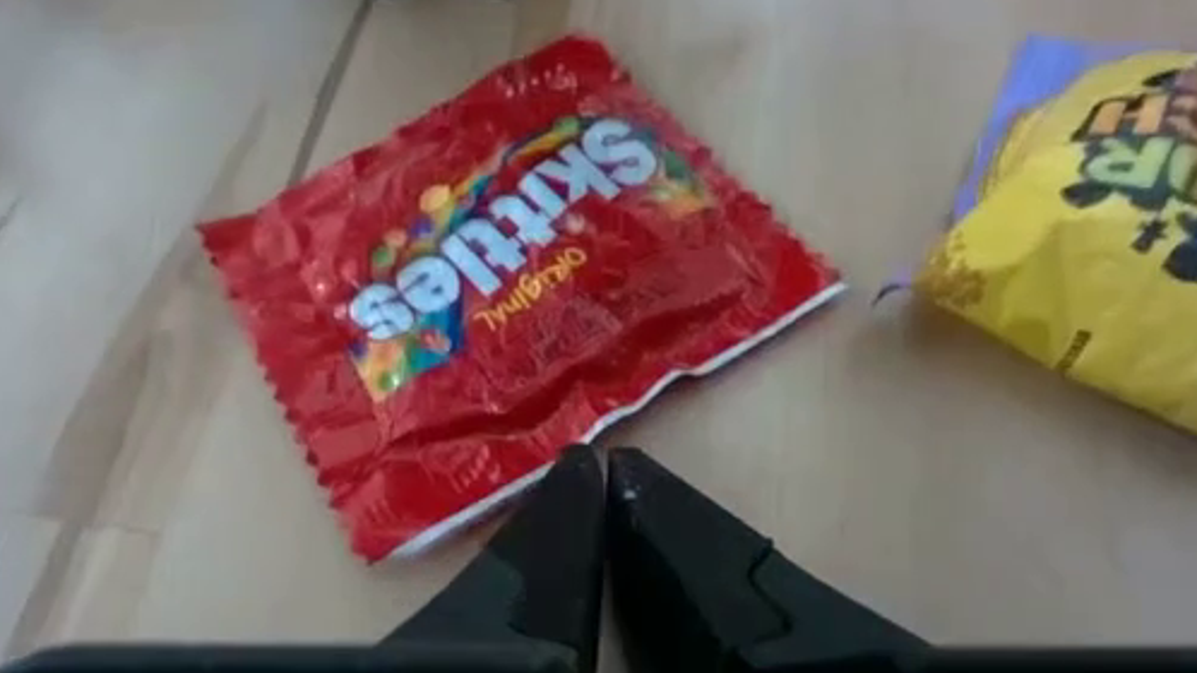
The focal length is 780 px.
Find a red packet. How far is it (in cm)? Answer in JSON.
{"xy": [522, 265], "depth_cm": 12.4}
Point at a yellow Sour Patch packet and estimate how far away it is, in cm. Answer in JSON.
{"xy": [1111, 258], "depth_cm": 9.7}
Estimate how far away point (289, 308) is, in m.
0.128
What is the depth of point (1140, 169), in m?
0.100
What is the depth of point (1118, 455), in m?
0.108
